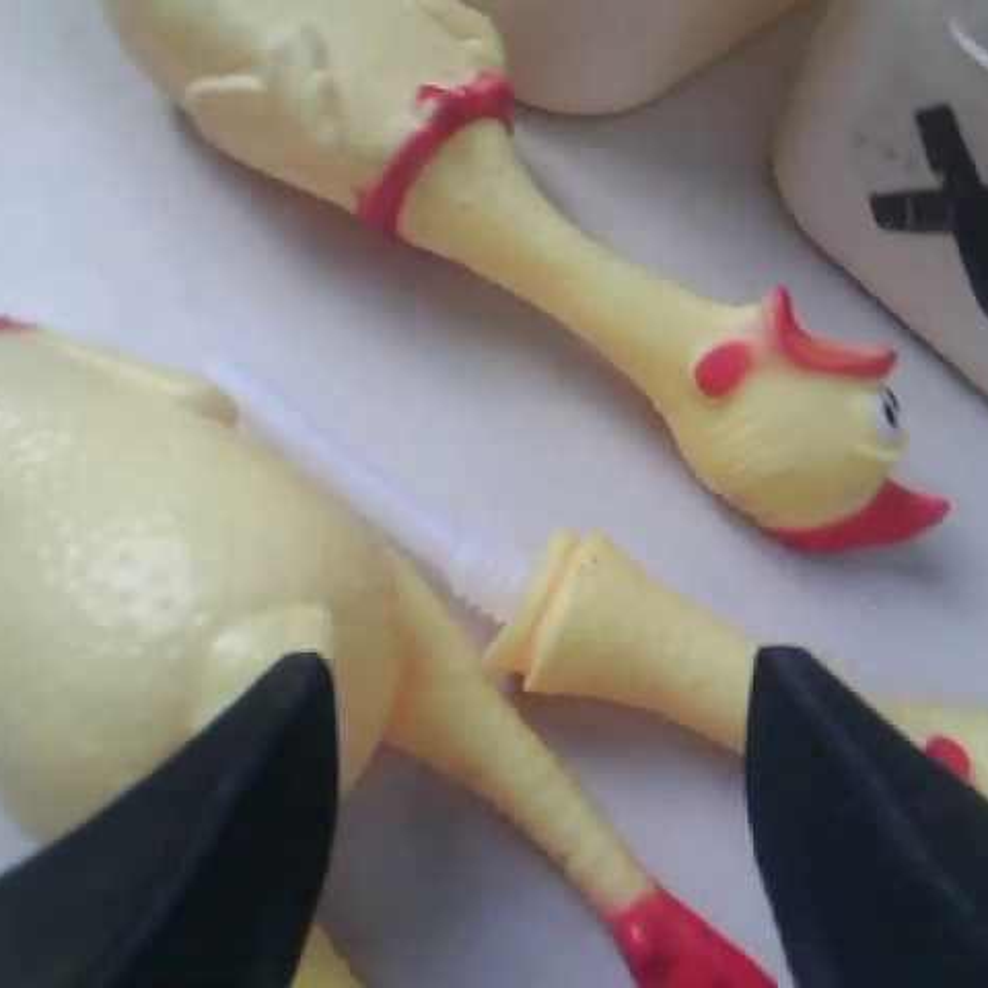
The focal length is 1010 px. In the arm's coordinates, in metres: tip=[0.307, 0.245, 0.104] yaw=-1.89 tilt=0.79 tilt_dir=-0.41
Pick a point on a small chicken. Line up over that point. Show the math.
Small chicken: pixel (371, 103)
Where the gripper would land: (474, 815)
Gap right in the picture ≈ -0.035 m
Gap up in the picture ≈ 0.161 m
Picture right, in the arm's axes = (cos(yaw), sin(yaw)) = (cos(-1.89), sin(-1.89)) = (-0.314, -0.949)
Picture up, in the arm's axes = (-sin(yaw), cos(yaw)) = (0.949, -0.314)
Move = gap right × picture right + gap up × picture up = -0.035 × (-0.314, -0.949) + 0.161 × (0.949, -0.314) = (0.164, -0.017) m
Target = tip + move = (0.307, 0.245) + (0.164, -0.017) = (0.471, 0.228) m
Distance to move = √(0.164² + (-0.017)²) = 0.165 m
Lined up before moving (within 0.02 m)? 0.165 ≥ 0.02, so no
